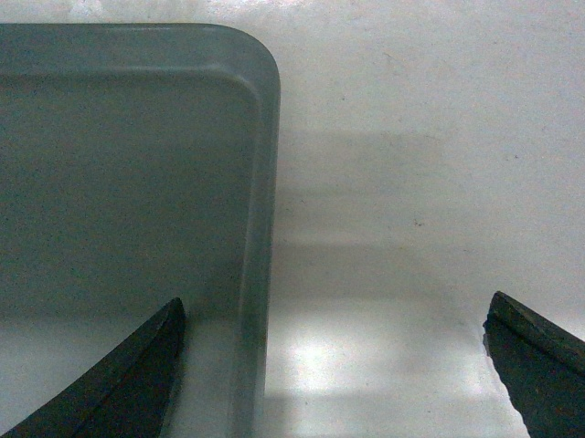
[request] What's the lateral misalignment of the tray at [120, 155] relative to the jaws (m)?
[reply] 0.073 m left, roughly.
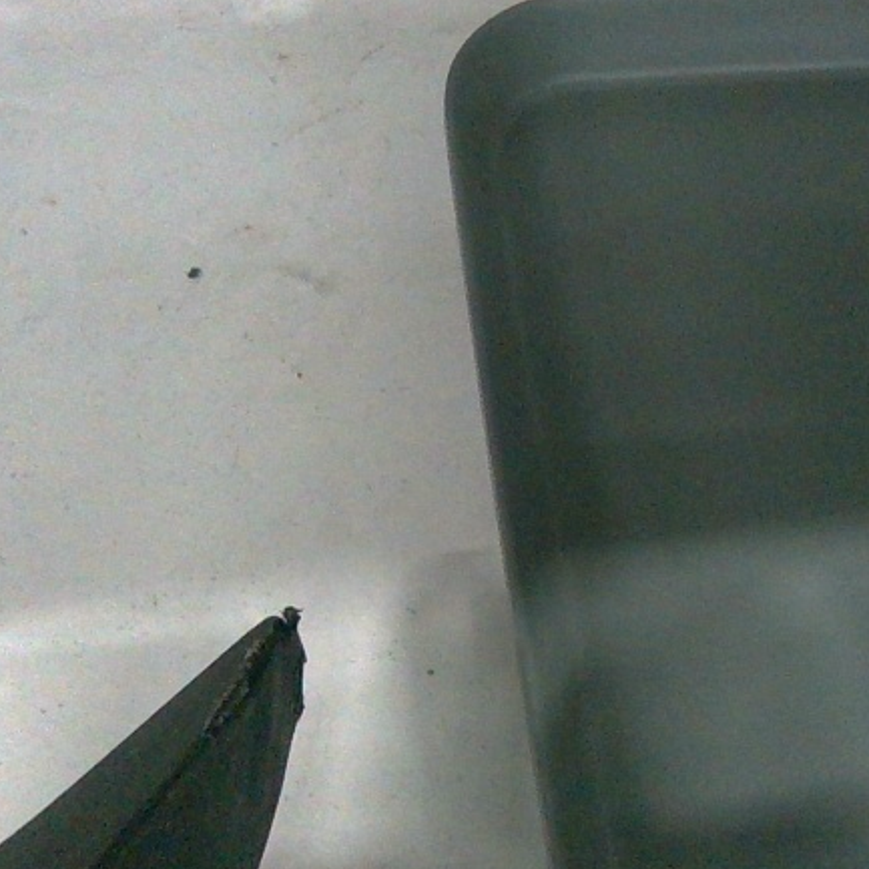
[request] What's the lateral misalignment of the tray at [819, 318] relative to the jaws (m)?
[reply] 0.043 m right, roughly.
